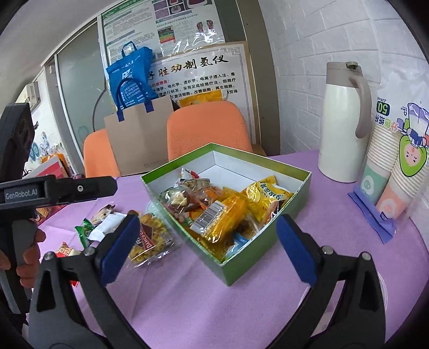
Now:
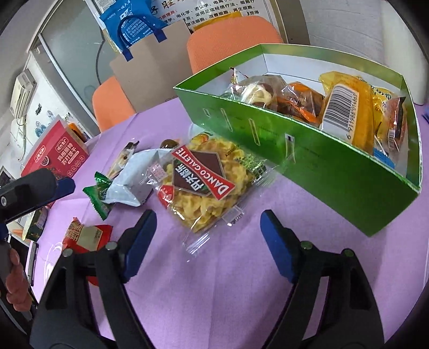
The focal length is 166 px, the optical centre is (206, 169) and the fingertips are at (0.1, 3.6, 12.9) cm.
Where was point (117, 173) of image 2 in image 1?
[98, 222]
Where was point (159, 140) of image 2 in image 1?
[128, 208]
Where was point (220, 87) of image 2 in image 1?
[172, 179]
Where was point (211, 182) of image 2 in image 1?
[145, 241]
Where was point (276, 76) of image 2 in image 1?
[202, 181]
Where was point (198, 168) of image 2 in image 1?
[141, 233]
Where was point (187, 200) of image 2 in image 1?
[133, 247]
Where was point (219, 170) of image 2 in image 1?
[150, 237]
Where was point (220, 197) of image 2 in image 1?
[146, 249]
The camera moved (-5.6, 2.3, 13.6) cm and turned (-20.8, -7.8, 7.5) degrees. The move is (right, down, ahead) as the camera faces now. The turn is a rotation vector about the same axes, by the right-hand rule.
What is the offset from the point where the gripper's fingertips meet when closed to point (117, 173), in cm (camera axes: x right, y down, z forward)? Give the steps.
In image 1: (98, 222)
Lens distortion: too large to triangulate
Estimated depth ≈ 22.2 cm
Right of the camera ≈ -13.4 cm
Down from the camera ≈ 0.6 cm
From the fingertips = (right, down, depth) − fingertips = (-13.4, 0.6, 22.2) − (0.1, 3.6, 12.9) = (-13.5, -3.0, 9.3) cm
Between the fingers? no
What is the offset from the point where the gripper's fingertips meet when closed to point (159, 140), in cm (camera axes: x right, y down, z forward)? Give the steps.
In image 1: (128, 208)
Lens distortion: too large to triangulate
Estimated depth ≈ 26.8 cm
Right of the camera ≈ -7.9 cm
Down from the camera ≈ -4.8 cm
From the fingertips = (right, down, depth) − fingertips = (-7.9, -4.8, 26.8) − (0.1, 3.6, 12.9) = (-8.0, -8.4, 13.9) cm
Between the fingers? no
